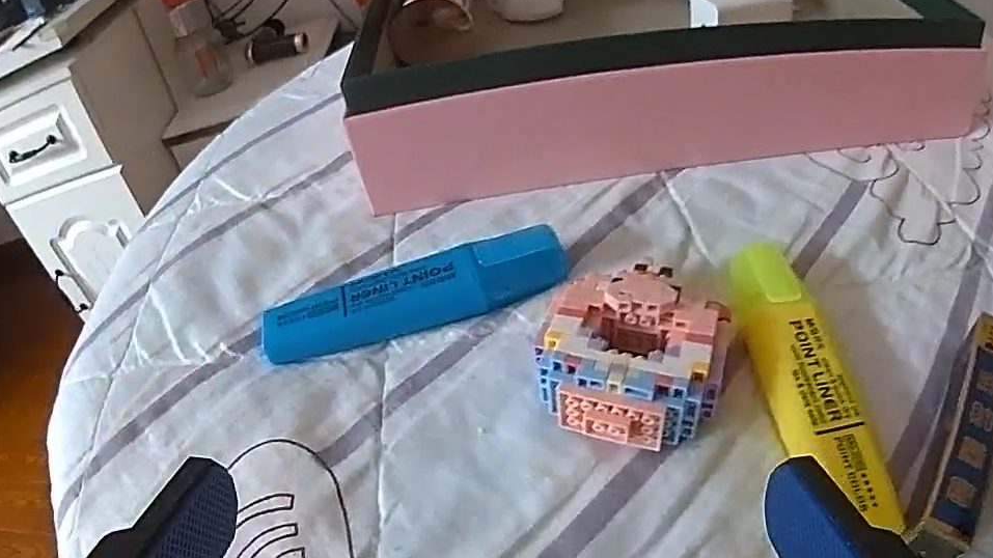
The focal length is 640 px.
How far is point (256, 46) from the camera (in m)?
1.130
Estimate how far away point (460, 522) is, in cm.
15.1
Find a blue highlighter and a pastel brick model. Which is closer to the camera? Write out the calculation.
Blue highlighter: pixel (408, 297), depth ≈ 19.9 cm
Pastel brick model: pixel (631, 359), depth ≈ 15.6 cm
Comparison: 15.6 < 19.9
Closer: pastel brick model
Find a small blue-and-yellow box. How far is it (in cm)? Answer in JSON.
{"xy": [973, 426], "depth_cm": 12.5}
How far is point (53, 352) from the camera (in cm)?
130.5
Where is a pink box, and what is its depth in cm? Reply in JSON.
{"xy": [657, 115], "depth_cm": 23.2}
